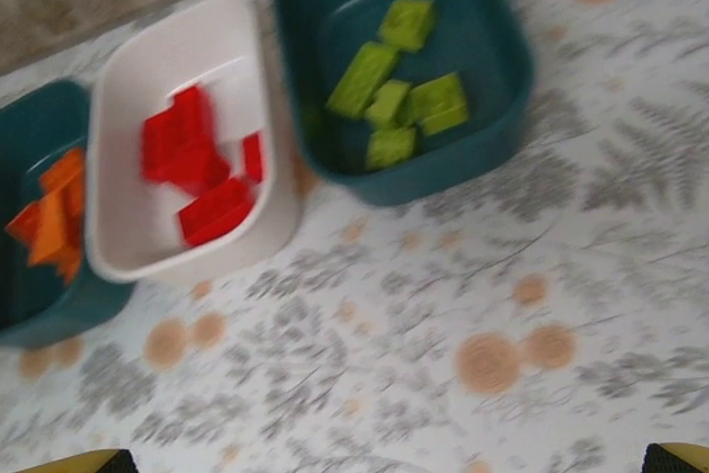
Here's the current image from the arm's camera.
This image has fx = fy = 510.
- Would the light green brick at 440,106 be too wide to fit between fingers spread 17 millimeters apart?
- Yes
- Which way, left or right, should the teal tub at 16,303 be dragged across the image to reach the light green brick at 440,106?
- Right
- right or left: where does the light green lego at 371,67 have to go to get to the teal tub at 16,303?
- Left
- Within the camera frame, is the teal tub at 16,303 situated up or down from the light green lego at 371,67?
- Down
